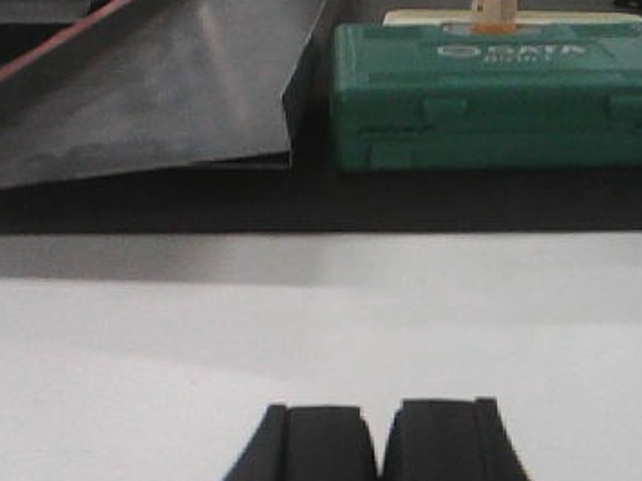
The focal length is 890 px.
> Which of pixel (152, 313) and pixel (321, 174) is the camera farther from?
pixel (321, 174)
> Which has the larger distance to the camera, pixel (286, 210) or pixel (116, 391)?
pixel (286, 210)
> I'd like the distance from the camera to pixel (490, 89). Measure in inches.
29.1 in
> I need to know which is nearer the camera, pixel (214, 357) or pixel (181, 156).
pixel (214, 357)
